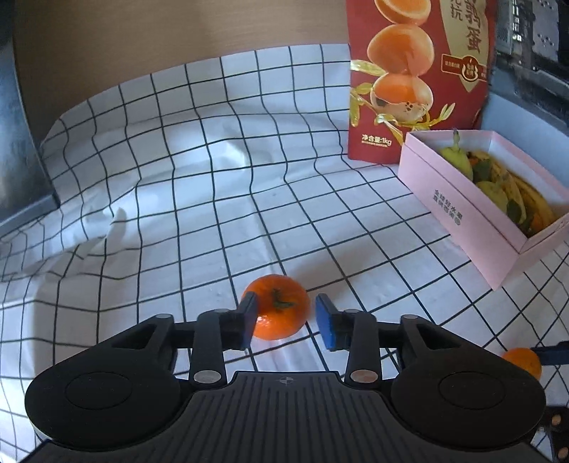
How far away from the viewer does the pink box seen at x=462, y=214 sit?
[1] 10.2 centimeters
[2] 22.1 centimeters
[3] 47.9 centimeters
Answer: [2]
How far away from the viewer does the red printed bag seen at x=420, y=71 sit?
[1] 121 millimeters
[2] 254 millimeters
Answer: [2]
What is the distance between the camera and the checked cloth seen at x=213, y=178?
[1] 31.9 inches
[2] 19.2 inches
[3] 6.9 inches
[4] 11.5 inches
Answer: [4]
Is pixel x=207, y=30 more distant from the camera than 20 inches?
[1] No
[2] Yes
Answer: [1]
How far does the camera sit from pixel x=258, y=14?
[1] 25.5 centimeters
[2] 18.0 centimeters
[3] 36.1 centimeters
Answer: [1]
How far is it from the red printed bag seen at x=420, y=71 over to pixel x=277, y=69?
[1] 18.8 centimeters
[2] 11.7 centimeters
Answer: [1]
